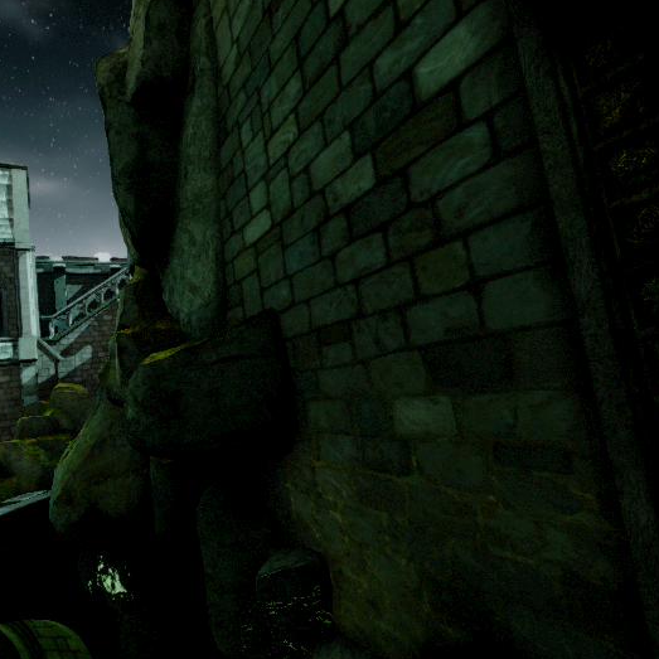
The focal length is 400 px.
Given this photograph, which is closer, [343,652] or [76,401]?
[343,652]

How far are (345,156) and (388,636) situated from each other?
5513 millimetres

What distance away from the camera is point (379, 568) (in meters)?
4.69

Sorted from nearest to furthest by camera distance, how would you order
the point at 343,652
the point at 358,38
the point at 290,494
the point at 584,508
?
the point at 584,508
the point at 358,38
the point at 343,652
the point at 290,494

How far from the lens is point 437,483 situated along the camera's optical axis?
3897 mm

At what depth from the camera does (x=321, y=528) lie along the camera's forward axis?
5651mm

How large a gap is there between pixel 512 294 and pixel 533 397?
0.80m

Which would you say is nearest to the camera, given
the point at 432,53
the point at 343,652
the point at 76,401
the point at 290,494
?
the point at 432,53

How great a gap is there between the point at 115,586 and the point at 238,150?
37.7 ft

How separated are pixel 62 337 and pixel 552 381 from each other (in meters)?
27.6

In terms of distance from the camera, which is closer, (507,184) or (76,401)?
(507,184)

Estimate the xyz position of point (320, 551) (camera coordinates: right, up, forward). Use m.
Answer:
(-0.12, -3.09, 5.72)

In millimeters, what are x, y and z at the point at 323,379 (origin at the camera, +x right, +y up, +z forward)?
(-81, -666, 5372)

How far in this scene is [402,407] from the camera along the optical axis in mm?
4207

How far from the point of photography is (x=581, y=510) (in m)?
2.85

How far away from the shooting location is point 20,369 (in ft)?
71.0

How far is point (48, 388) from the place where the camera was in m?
23.0

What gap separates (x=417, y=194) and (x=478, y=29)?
1.35m

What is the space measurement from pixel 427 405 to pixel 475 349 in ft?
2.61

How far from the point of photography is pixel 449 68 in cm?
344

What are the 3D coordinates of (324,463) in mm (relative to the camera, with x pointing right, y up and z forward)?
(-66, -1796, 5485)

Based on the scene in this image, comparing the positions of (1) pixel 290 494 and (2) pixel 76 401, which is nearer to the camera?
(1) pixel 290 494

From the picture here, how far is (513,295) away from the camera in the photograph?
3.13 m
